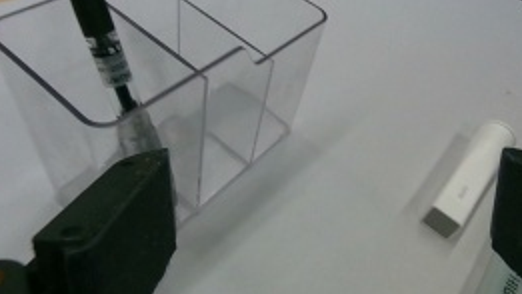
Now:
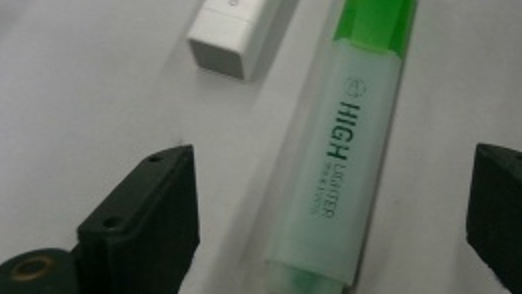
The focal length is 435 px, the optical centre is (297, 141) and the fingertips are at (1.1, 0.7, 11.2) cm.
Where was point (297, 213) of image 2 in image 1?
out of view
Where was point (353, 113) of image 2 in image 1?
[515, 282]
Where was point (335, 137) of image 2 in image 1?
[505, 292]
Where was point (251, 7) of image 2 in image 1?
[469, 202]
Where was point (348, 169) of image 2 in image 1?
out of view
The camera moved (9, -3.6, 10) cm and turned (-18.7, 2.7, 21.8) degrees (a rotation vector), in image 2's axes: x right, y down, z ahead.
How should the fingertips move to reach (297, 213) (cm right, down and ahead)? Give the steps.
In image 1: out of view, so can't triangulate
Estimated depth ≈ 11.8 cm
Right of the camera = (x - centre x) · depth / focal length = (297 - 297) · 11.8 / 435 = 0.0 cm
Down from the camera = (y - centre y) · depth / focal length = (213 - 141) · 11.8 / 435 = 2.0 cm
Offset = (right, down, depth) - fingertips = (0.0, 2.0, 11.8) - (1.1, 0.7, 11.2) = (-1.1, 1.3, 0.6) cm
Would closing now pinch that exact spot? maybe
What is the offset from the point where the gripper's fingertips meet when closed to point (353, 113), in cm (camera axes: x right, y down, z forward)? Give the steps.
In image 1: (515, 282)
Lens distortion: small
Without the rotation = (515, 282) rotated by (18.7, -2.7, -21.8) degrees = (495, 55)
Parallax in x = 495 - 353 = 142 px
Pixels from centre = 495 - 297 = 198 px
Depth = (focal length · move right - pixels from centre · move ahead) / parallax = (435 · 9 - 198 · 10) / 142 = (3915 - 1980) / 142 = 1935 / 142 = 13.6 cm
Right of the camera = (x - centre x) · depth / focal length = (353 - 297) · 13.6 / 435 = 1.8 cm
Down from the camera = (y - centre y) · depth / focal length = (113 - 141) · 13.6 / 435 = -0.9 cm
Offset = (right, down, depth) - fingertips = (1.8, -0.9, 13.6) - (1.1, 0.7, 11.2) = (0.7, -1.6, 2.4) cm
Would closing now pinch that exact spot? no
